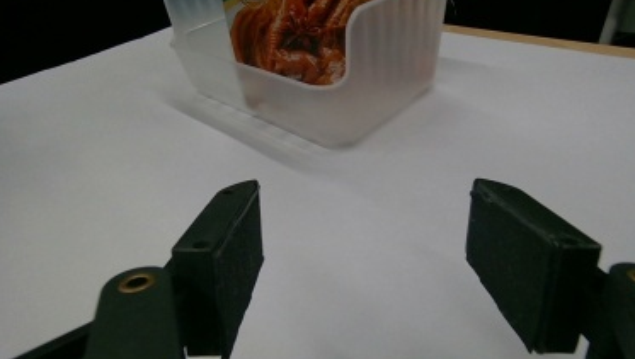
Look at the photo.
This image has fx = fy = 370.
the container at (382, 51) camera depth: 24 centimeters
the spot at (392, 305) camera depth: 16 centimeters
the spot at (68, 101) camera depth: 40 centimeters
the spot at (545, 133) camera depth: 24 centimeters
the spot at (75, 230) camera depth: 24 centimeters
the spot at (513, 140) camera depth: 24 centimeters
